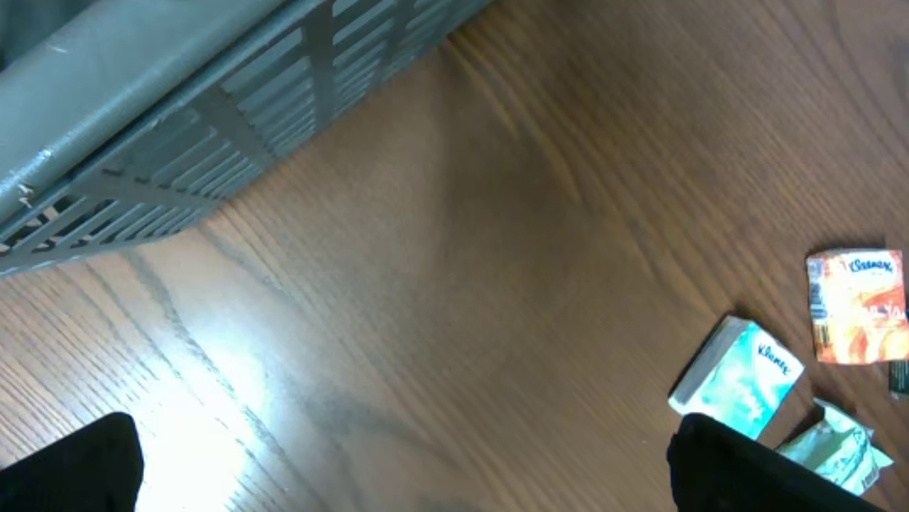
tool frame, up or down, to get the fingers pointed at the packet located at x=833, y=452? down
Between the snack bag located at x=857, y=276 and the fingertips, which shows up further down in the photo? the fingertips
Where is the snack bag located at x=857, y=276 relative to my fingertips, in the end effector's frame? right 11.7 inches, down 3.8 inches, forward 9.5 inches
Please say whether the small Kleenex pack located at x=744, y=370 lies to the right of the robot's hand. yes
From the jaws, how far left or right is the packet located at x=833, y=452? right 11.7 inches
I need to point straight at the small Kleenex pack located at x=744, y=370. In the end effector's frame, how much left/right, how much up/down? right 8.6 inches, down 5.8 inches
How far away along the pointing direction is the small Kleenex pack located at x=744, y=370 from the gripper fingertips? about 8.2 inches
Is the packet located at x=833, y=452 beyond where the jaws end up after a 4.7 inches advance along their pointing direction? yes
